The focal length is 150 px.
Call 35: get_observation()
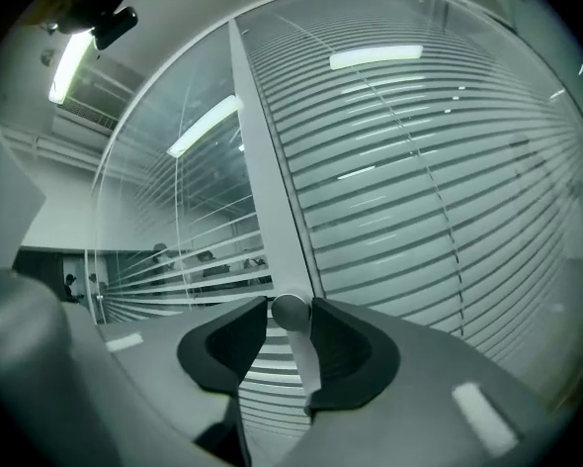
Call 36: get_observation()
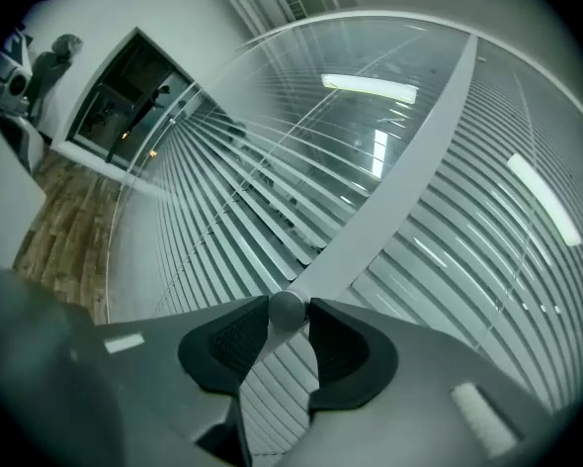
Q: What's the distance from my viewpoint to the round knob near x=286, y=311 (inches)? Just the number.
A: 4.1
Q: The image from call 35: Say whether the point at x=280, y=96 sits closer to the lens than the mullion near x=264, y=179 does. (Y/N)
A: N
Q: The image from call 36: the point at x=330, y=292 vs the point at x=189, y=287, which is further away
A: point at x=189, y=287
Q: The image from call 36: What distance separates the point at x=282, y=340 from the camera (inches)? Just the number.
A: 5.2
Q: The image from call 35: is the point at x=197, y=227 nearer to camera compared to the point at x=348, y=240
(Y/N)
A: N
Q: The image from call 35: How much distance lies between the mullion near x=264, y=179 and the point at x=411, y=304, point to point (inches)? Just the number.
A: 7.8
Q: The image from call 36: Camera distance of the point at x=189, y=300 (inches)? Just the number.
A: 8.8
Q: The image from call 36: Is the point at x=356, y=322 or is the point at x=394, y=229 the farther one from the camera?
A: point at x=394, y=229
